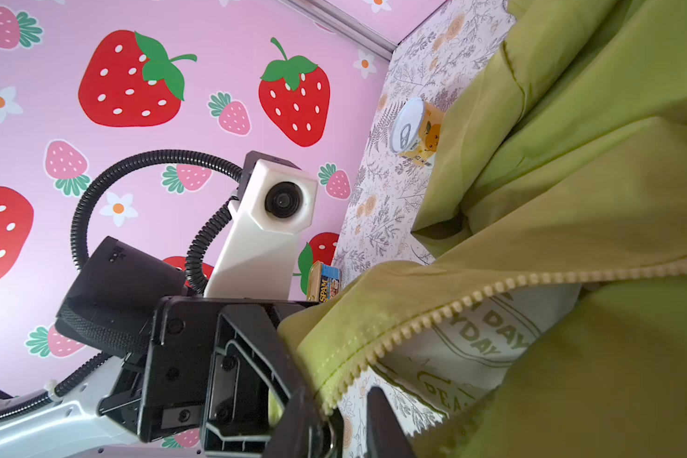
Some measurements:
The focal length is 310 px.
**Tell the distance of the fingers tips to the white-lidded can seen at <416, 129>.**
363mm

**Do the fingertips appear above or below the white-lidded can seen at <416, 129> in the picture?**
below

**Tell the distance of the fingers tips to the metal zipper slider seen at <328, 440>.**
20mm

